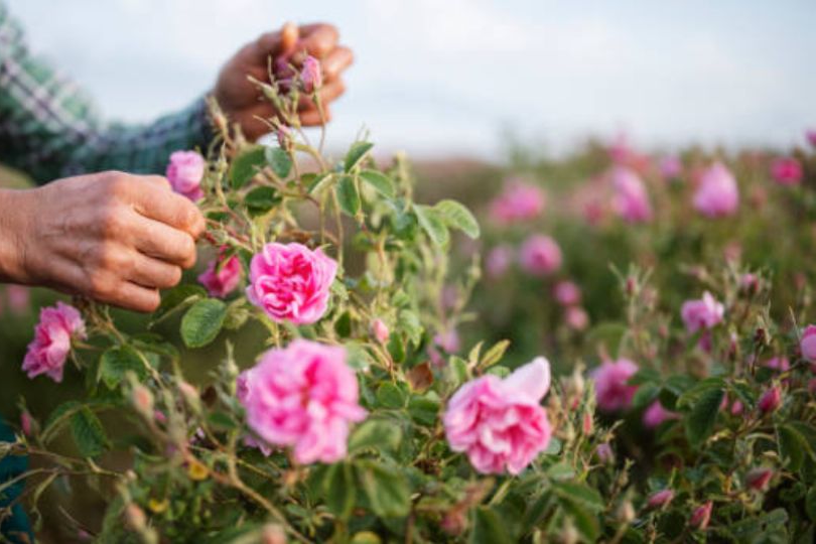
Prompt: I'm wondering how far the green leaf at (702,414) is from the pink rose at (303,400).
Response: 12.4 inches

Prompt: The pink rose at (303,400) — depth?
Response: 21.8 inches

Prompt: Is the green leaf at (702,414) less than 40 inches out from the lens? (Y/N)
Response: Y

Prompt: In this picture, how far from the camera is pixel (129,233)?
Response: 26.9 inches

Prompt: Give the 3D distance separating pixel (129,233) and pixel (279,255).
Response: 3.9 inches

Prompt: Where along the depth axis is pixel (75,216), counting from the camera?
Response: 27.1 inches

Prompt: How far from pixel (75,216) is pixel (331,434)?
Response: 9.4 inches

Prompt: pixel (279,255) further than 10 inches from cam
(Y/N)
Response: Y

